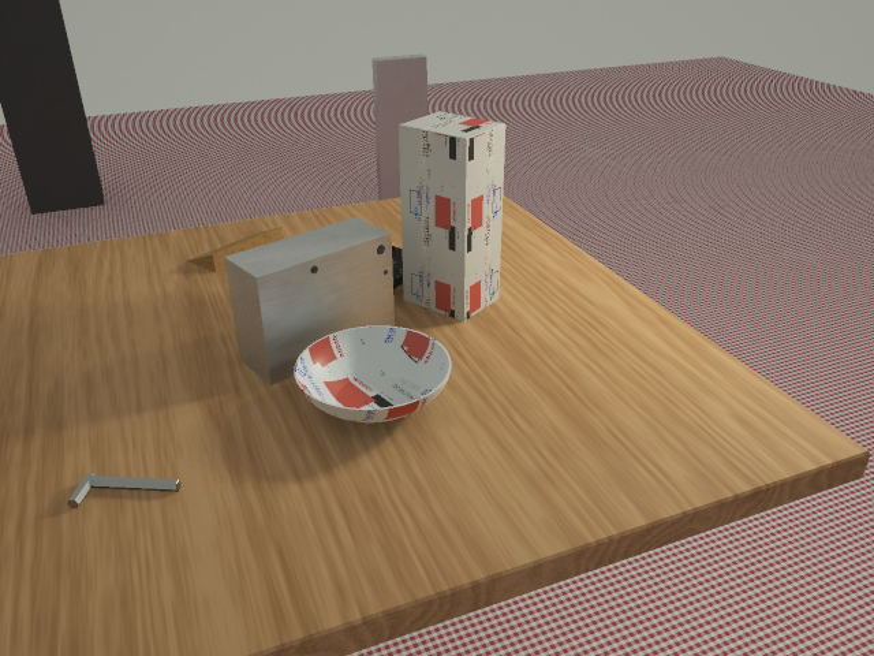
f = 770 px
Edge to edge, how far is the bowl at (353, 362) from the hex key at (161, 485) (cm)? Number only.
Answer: 11.9
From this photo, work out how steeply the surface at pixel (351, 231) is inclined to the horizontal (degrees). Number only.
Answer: 0
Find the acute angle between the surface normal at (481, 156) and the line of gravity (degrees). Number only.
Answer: 90
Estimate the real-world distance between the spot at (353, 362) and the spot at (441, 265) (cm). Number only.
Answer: 15.3
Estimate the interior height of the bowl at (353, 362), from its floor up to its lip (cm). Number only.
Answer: 3.5
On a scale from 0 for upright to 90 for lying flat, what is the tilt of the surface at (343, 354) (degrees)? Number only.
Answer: 44
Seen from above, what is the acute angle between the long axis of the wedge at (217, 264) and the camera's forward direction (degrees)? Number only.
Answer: 38
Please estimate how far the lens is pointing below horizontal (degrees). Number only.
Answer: 30
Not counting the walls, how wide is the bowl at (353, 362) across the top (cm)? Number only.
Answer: 13.5
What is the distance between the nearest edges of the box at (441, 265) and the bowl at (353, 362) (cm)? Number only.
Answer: 9.8
